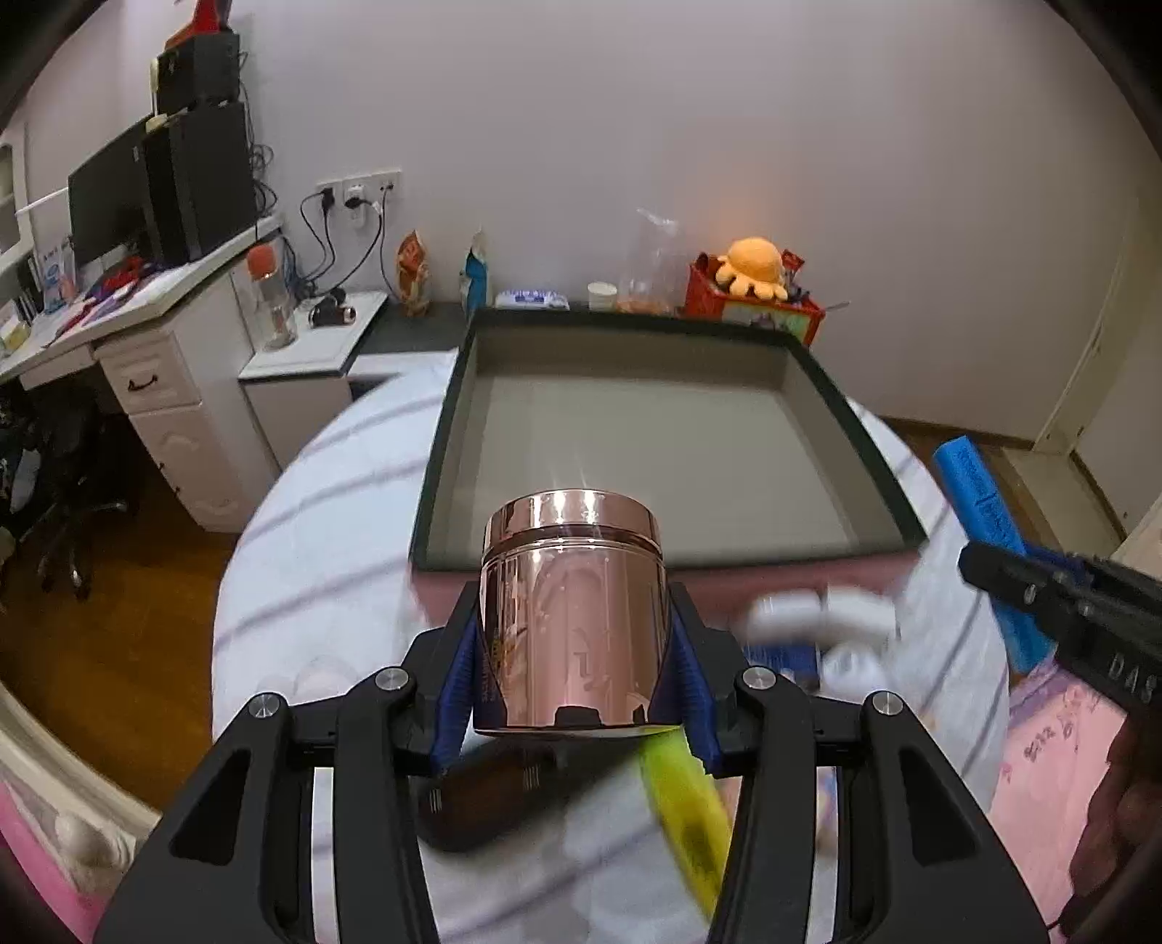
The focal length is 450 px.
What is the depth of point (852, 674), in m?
0.158
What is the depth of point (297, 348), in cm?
89.8
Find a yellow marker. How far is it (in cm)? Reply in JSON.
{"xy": [687, 821], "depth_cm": 14.3}
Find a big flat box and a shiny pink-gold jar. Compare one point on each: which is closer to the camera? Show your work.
Big flat box: at (883, 473), depth ≈ 24.1 cm
Shiny pink-gold jar: at (574, 618), depth ≈ 8.9 cm
Comparison: 8.9 < 24.1
Closer to the camera: shiny pink-gold jar
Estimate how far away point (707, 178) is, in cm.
92.7
